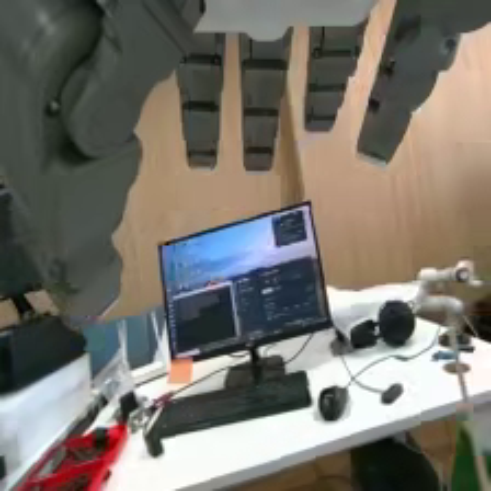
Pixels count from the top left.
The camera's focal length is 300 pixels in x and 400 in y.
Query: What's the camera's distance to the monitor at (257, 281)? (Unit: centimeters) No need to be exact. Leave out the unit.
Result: 99
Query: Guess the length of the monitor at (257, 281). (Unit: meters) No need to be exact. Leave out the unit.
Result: 0.53
